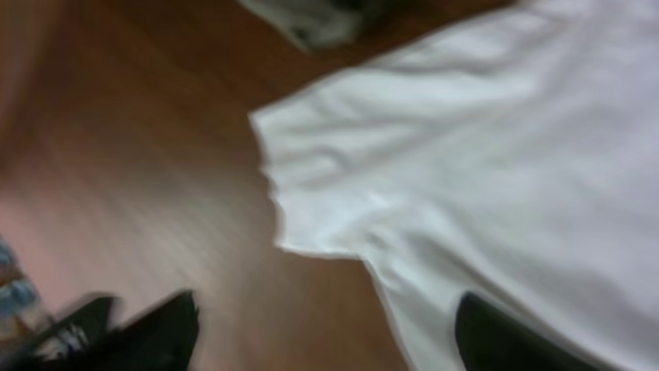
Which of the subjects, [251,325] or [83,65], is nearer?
[251,325]

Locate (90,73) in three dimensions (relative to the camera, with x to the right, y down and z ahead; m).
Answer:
(-0.326, -0.153, 0.456)

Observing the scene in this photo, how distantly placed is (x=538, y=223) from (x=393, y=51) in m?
0.180

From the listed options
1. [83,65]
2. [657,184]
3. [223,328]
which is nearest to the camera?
[657,184]

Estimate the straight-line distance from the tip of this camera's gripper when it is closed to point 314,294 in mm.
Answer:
215

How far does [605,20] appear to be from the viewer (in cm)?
23.4

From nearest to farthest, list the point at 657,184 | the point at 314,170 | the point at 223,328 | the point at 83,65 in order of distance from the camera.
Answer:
the point at 657,184
the point at 314,170
the point at 223,328
the point at 83,65

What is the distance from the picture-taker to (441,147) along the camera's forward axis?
26.9 cm

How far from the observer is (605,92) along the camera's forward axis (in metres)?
0.230

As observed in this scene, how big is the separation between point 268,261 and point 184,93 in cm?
21.8

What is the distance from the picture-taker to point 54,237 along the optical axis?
456 millimetres

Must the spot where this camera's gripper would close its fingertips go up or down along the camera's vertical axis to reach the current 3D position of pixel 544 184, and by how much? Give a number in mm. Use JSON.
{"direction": "up", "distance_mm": 34}

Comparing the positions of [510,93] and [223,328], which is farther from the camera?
[223,328]

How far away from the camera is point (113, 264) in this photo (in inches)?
15.94

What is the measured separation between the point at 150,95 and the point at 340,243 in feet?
0.981

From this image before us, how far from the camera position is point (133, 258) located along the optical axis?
1.287 ft

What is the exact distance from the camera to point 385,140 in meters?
0.288

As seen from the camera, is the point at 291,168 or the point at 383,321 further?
the point at 291,168

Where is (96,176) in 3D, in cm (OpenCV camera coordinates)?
(-30.0, -1.0, 43.2)

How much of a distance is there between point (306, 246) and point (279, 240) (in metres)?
0.029

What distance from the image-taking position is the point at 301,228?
1.020 ft

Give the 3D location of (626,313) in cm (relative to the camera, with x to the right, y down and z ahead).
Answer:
(19.5, 8.4, 21.5)

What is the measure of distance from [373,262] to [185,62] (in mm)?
310

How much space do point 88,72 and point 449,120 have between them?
18.94 inches

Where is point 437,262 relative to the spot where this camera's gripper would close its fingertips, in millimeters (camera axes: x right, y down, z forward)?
(87, 26, 167)

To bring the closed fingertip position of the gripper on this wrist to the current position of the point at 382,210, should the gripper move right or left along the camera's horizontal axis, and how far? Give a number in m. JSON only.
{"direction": "right", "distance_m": 0.048}

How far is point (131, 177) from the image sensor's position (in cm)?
40.6
